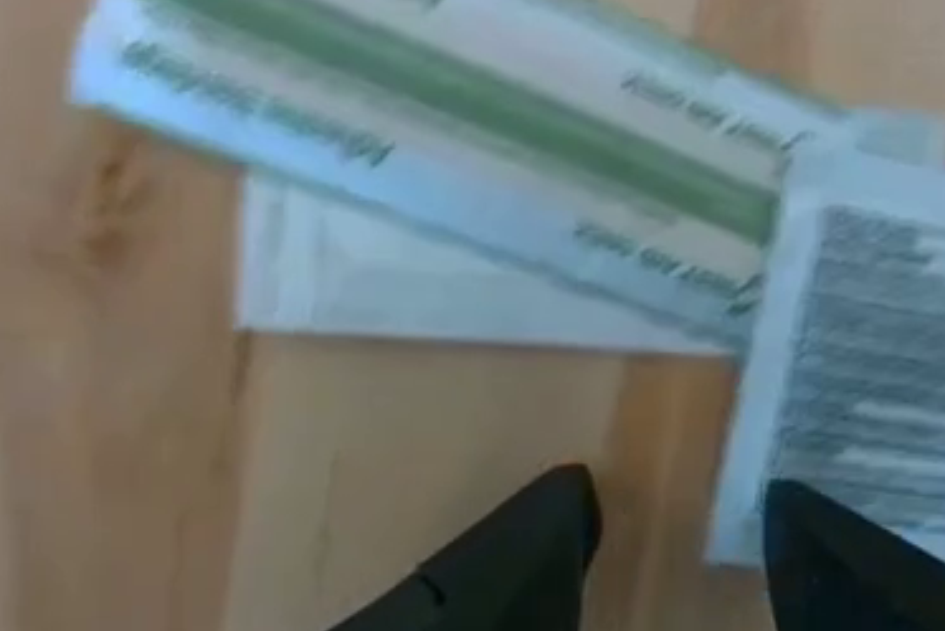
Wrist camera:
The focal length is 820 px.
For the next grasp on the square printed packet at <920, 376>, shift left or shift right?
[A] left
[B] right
B
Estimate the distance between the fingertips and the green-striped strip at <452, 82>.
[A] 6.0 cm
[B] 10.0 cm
A
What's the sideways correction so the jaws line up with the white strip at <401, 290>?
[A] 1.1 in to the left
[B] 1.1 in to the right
A
